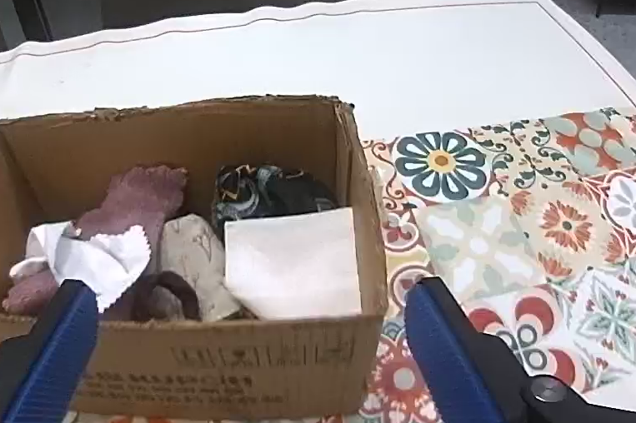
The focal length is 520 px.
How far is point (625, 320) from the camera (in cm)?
31.2
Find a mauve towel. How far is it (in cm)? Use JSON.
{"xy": [142, 196], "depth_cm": 34.2}
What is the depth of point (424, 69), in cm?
57.4
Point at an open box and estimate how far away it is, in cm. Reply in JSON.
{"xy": [158, 349], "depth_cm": 21.7}
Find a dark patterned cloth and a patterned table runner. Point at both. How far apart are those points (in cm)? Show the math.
Dark patterned cloth: pixel (268, 196), depth ≈ 31.6 cm
Patterned table runner: pixel (576, 232), depth ≈ 38.3 cm
Offset across the image ≈ 27.9 cm
Depth offset = 38.3 − 31.6 = 6.7 cm
Total distance = √(offset across the image² + depth offset²) = √(27.9² + 6.7²) = 28.7 cm
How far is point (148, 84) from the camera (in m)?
0.606
